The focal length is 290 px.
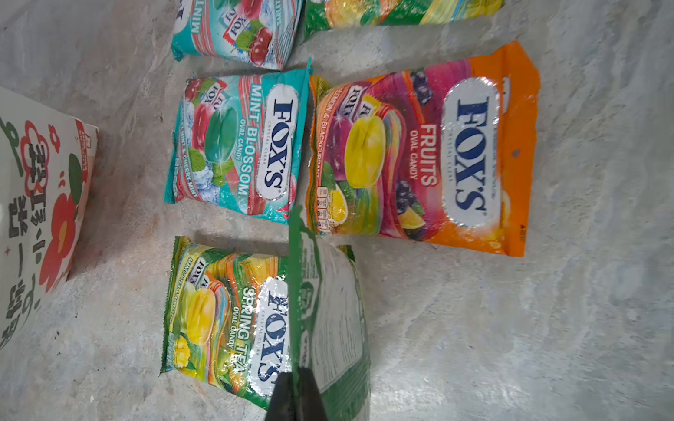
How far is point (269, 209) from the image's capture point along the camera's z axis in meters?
0.264

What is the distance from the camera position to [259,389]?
0.249 meters

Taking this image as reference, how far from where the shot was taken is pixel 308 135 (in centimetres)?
27.8

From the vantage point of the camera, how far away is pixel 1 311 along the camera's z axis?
16.6 centimetres

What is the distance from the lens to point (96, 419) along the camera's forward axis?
1.066 ft

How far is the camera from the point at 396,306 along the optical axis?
0.831 ft

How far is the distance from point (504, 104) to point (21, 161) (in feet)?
1.104

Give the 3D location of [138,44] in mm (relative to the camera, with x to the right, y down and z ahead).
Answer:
(-256, -199, 347)

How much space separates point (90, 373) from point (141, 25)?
0.428 m

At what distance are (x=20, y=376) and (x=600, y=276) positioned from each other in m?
0.698

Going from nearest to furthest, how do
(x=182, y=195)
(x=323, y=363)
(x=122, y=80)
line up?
(x=323, y=363) → (x=182, y=195) → (x=122, y=80)

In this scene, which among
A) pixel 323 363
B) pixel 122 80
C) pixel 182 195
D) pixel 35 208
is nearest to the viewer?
pixel 323 363

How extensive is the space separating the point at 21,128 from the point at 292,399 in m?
0.251

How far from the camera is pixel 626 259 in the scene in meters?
0.222

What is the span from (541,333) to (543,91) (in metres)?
0.163

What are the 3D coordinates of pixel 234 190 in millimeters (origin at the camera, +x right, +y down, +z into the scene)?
(-99, -17, 267)

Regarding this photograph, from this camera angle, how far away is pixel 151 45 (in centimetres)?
34.1

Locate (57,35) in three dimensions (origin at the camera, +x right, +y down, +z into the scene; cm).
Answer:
(-41.9, -24.7, 39.0)

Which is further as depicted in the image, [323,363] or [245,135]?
[245,135]

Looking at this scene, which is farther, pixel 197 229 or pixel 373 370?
pixel 197 229

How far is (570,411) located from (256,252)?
265mm

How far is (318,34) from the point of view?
0.289 metres

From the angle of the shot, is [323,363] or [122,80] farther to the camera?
[122,80]
